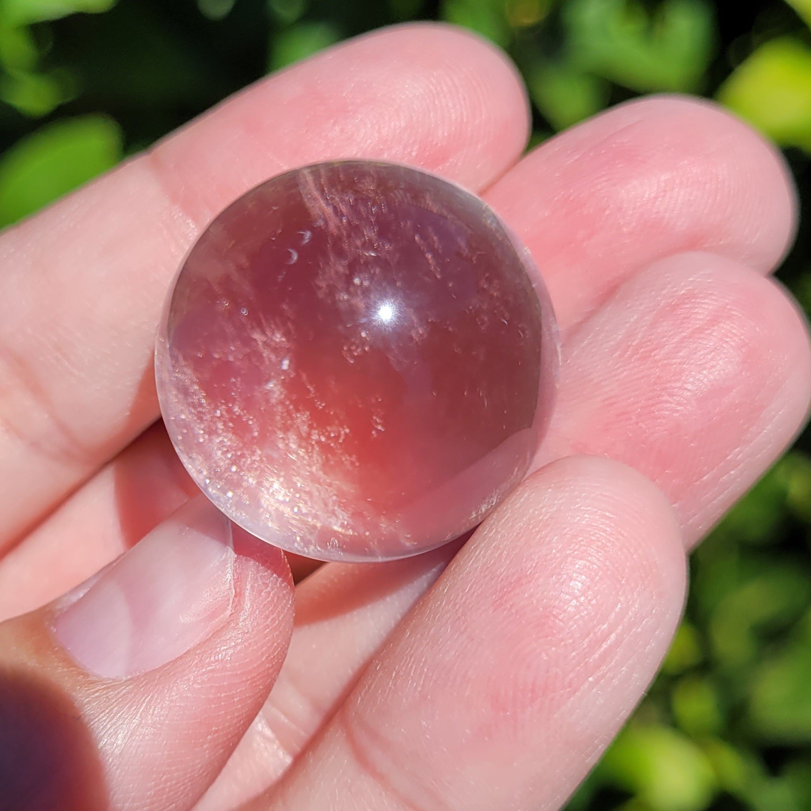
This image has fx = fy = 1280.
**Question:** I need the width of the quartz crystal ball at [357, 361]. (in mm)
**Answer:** 35

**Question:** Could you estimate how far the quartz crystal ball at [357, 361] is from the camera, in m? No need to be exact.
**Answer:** 0.11

